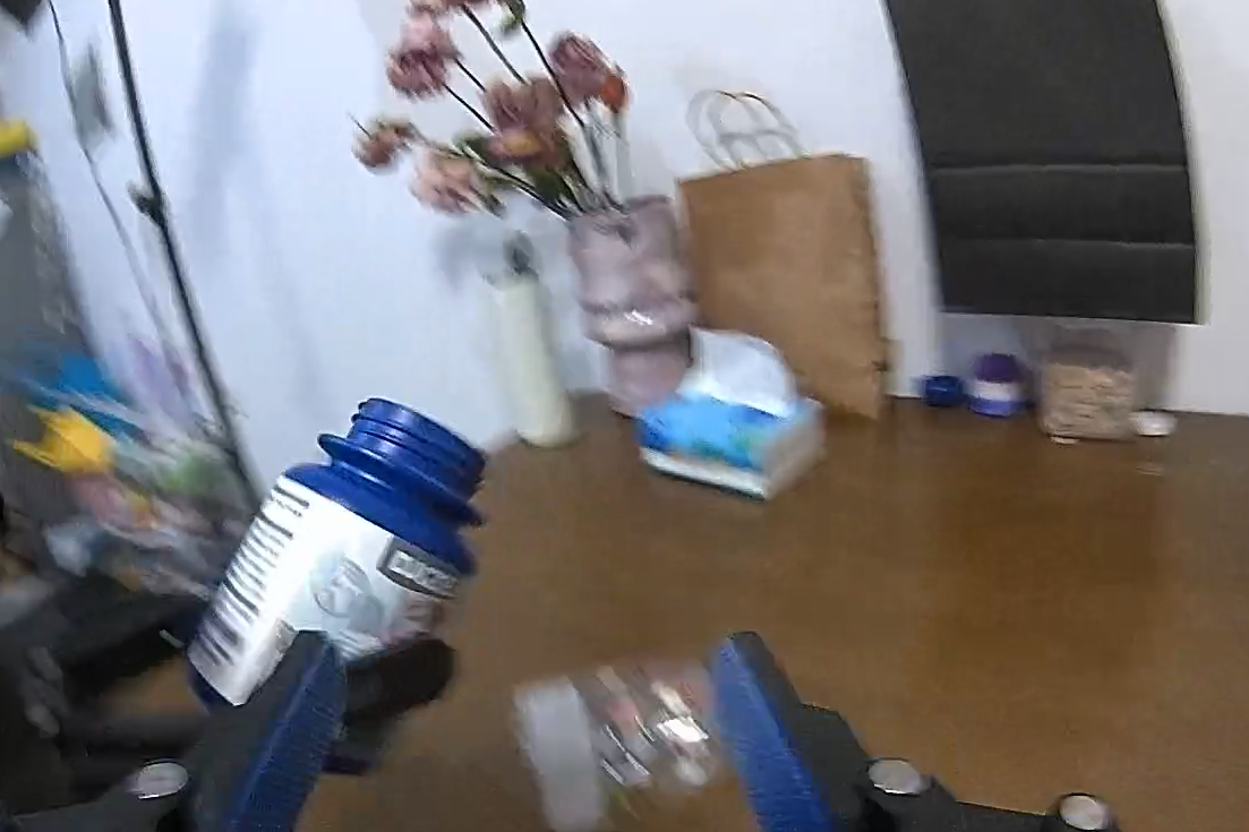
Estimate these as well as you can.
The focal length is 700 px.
**Suppose the blue jar and the vase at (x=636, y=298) swapped positions. From the camera's view, which side of the blue jar would the vase sit on, right or left?**
Left

**Looking from the bottom of the picture upward, is the vase seen later than the blue jar?**
Yes

**Loading items starting from the right side of the image, is the vase loaded after or before the blue jar?**
Before

**If the items were listed from top to bottom as they appear in the image, would the blue jar come after the vase?**
Yes

**Applying a synthetic depth-of-field filter focused right near the lens, which would lose more detail, the blue jar or the vase?**
The vase

